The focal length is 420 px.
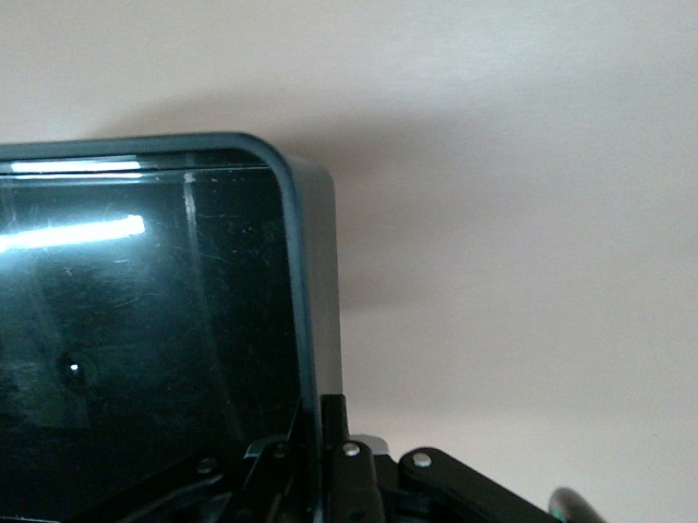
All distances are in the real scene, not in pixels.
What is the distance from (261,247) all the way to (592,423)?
31.7cm

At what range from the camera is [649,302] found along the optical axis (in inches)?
11.91

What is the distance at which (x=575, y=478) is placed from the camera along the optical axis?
36.7cm

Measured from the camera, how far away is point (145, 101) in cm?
29.6

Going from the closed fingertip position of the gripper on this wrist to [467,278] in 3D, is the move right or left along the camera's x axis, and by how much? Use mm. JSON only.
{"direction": "right", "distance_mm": 96}

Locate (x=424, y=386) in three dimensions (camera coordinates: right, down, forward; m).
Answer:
(0.061, 0.103, 0.352)

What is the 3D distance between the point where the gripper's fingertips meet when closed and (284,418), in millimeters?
59

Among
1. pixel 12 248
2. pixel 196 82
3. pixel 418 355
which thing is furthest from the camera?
pixel 418 355

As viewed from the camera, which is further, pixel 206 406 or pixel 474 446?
pixel 474 446

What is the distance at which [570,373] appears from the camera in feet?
1.084

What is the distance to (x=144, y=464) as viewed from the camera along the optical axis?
0.229 m

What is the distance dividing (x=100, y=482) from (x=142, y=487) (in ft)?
0.563

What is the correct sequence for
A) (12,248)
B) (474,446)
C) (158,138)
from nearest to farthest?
(158,138) → (12,248) → (474,446)

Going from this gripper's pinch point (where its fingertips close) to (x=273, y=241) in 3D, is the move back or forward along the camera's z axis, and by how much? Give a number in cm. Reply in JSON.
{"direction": "forward", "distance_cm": 2.3}

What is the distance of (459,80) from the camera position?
26.6cm

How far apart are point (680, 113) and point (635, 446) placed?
0.860ft

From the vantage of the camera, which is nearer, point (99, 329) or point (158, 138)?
point (158, 138)

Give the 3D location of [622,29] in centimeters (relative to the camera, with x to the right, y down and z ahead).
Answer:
(15.9, -13.7, 24.6)

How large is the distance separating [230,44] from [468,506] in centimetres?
28.9

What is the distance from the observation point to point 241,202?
18.1cm

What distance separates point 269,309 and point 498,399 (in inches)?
9.33

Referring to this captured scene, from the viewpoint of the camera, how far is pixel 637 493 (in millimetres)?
363

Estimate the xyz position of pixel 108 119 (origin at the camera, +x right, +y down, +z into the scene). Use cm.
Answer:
(-17.7, -10.5, 30.3)

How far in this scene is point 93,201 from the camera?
0.190 meters

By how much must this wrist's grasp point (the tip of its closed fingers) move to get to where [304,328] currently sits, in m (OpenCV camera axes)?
(-0.002, -0.042, -0.051)

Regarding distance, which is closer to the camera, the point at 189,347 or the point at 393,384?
the point at 189,347

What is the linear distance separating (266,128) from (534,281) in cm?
22.1
